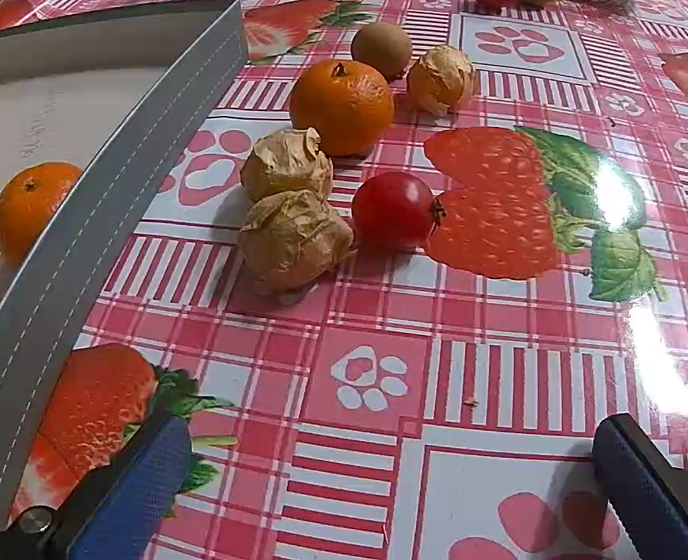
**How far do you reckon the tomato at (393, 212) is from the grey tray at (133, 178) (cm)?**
8.9 centimeters.

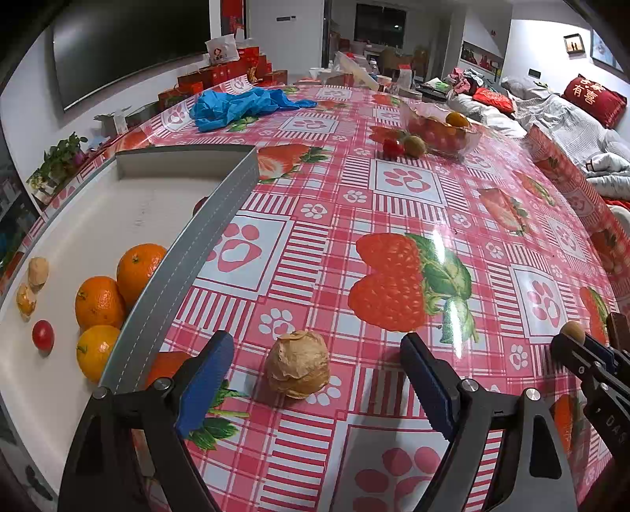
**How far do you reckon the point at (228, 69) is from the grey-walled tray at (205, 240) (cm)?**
223.5 centimeters.

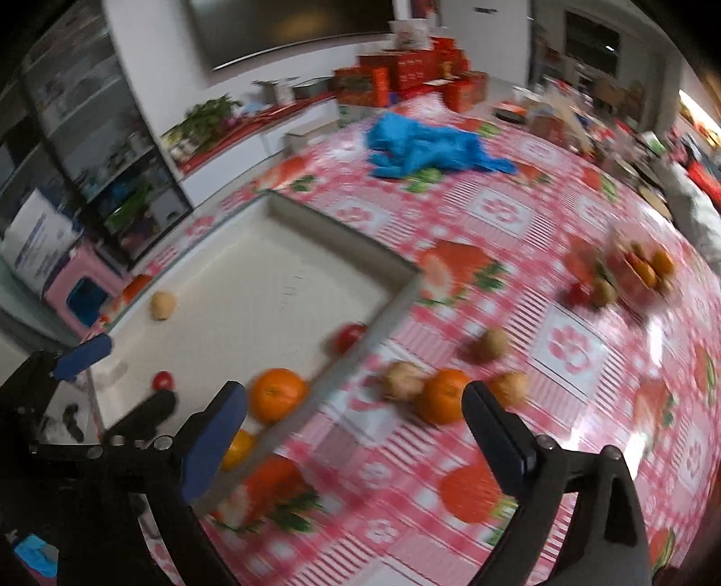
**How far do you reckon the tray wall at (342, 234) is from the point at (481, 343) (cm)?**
14.8 centimeters.

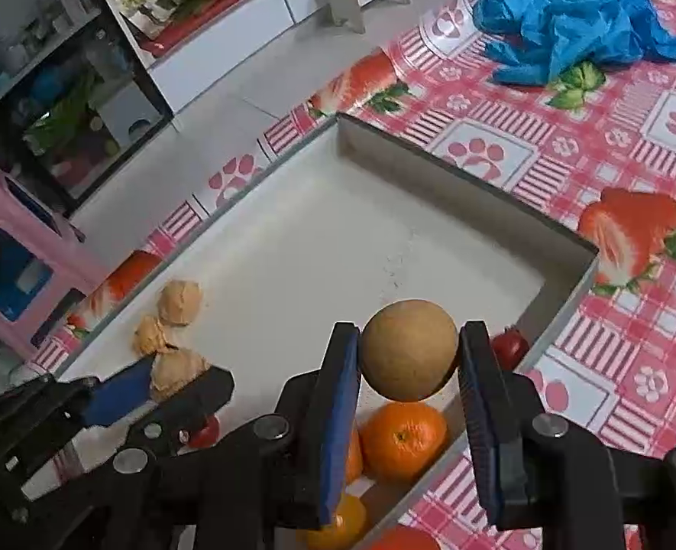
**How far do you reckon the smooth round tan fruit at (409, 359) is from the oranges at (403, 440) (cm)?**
10.2 centimeters.

